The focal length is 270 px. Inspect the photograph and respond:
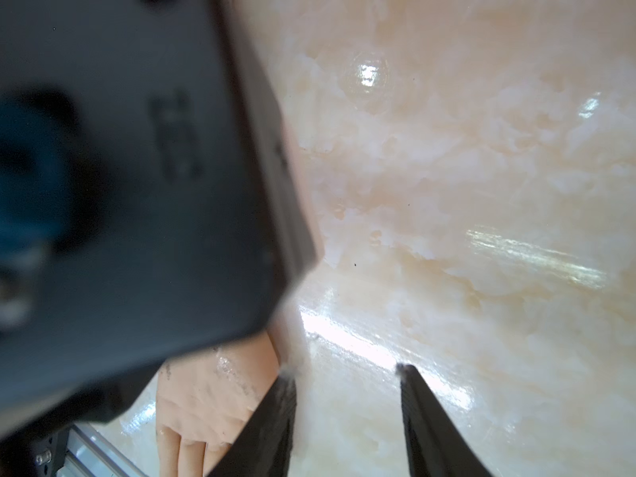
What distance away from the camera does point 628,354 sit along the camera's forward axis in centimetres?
11.3

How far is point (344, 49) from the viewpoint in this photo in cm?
17.0

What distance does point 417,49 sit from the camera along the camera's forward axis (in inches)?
5.94

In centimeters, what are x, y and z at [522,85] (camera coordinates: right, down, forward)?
(10.7, -7.5, 12.9)

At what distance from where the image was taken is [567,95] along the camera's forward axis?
0.12 meters

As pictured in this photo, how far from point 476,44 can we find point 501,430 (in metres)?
0.20

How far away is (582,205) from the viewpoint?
11.9 centimetres

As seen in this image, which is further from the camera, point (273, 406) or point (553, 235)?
point (553, 235)

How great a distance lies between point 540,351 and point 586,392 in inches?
0.99

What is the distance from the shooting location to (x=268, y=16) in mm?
194

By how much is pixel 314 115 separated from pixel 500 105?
11.0 centimetres

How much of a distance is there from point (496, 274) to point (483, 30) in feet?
0.41

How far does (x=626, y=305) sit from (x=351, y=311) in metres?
0.14

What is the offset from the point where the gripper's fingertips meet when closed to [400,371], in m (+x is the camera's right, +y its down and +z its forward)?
(0.041, 0.025, 0.064)

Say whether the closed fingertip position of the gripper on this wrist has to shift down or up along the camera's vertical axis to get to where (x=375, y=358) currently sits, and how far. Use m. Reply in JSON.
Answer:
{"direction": "down", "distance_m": 0.021}

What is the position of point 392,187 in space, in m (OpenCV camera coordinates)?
(0.046, -0.029, 0.159)

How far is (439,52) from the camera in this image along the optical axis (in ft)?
0.48

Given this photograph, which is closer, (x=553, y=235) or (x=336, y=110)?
(x=553, y=235)

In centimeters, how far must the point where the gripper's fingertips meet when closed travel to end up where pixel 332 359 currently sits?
8.6

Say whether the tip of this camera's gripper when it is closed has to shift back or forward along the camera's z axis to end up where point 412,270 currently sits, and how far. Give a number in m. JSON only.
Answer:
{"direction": "forward", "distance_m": 0.059}

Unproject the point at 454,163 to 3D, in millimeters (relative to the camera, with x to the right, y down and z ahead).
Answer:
(77, -39, 143)

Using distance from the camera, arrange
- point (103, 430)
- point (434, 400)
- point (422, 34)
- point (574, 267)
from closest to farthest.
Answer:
point (434, 400)
point (574, 267)
point (422, 34)
point (103, 430)

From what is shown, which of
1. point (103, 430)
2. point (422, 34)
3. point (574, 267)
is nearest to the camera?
point (574, 267)

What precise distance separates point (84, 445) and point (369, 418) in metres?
0.32

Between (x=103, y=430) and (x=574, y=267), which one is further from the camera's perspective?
(x=103, y=430)

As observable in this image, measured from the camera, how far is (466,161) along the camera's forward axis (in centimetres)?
14.1

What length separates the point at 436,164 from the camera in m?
0.15
